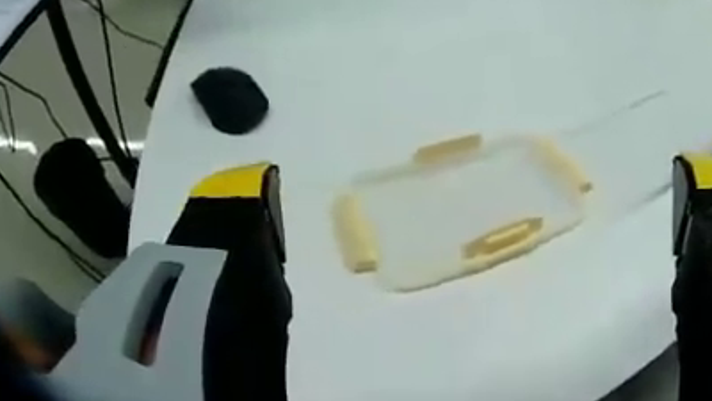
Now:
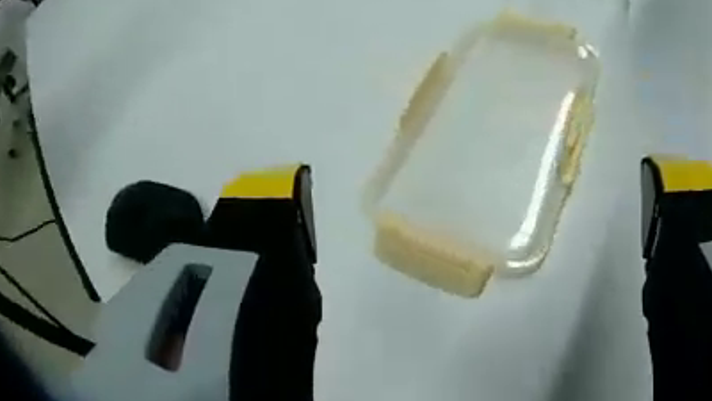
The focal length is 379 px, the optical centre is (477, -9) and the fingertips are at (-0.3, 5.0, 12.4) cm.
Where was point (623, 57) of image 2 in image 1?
[607, 229]
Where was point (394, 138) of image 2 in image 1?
[406, 163]
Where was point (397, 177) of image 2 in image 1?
[385, 182]
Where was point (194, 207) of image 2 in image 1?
[260, 105]
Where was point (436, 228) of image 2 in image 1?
[373, 222]
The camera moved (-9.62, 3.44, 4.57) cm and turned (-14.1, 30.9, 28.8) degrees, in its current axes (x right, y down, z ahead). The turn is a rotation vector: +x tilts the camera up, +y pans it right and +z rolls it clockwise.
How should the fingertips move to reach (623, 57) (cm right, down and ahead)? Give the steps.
Same point in image 1: (607, 229)
Lens distortion: too large to triangulate
Depth by eye: about 27.3 cm
Right of the camera: about 11.3 cm
Down from the camera: about 5.1 cm
Offset = (right, down, depth) - fingertips = (11.3, 5.1, 27.3) - (-0.3, 5.0, 12.4) = (11.6, 0.1, 14.9) cm
Between the fingers? no
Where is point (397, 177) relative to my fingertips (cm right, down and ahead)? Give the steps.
Same point in image 1: (385, 182)
Lens distortion: too large to triangulate
Depth by eye: about 20.6 cm
Right of the camera: about -4.8 cm
Down from the camera: about 11.2 cm
Offset = (right, down, depth) - fingertips = (-4.8, 11.2, 20.6) - (-0.3, 5.0, 12.4) = (-4.5, 6.2, 8.2) cm
Between the fingers? no
